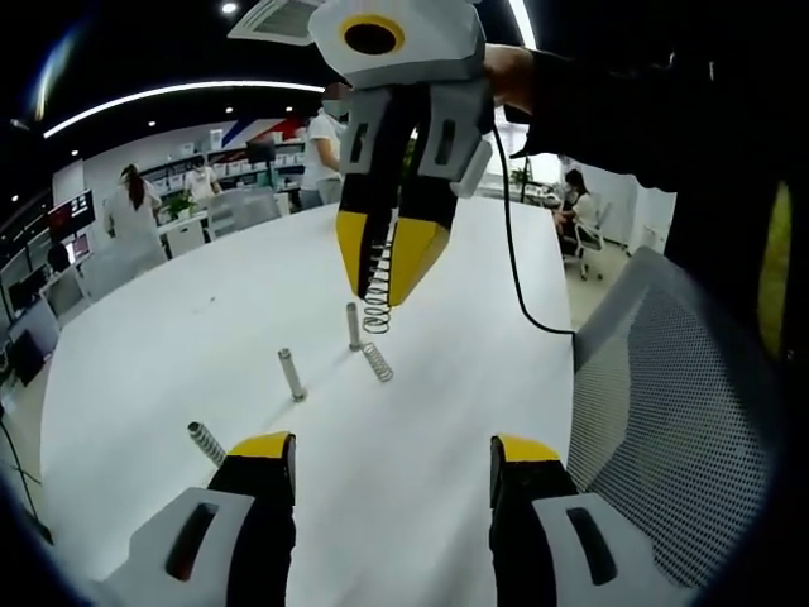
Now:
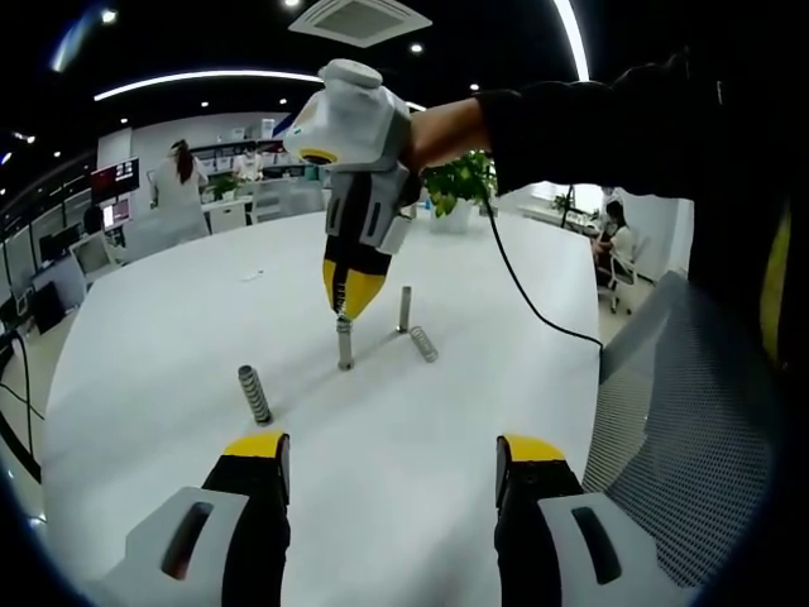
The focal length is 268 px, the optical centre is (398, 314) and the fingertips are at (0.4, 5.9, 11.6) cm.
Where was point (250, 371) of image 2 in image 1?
[199, 427]
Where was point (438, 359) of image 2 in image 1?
[395, 376]
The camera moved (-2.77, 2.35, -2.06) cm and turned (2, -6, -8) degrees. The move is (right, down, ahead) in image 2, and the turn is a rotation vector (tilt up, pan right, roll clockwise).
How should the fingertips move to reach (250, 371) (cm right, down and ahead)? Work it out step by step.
Same point in image 1: (199, 427)
Lens distortion: too large to triangulate
Depth by eye ≈ 17.0 cm
Right of the camera ≈ -10.6 cm
Down from the camera ≈ 4.1 cm
From the fingertips = (right, down, depth) − fingertips = (-10.6, 4.1, 17.0) − (0.4, 5.9, 11.6) = (-11.0, -1.8, 5.4) cm
If I closed now, would that point be between the fingertips? no
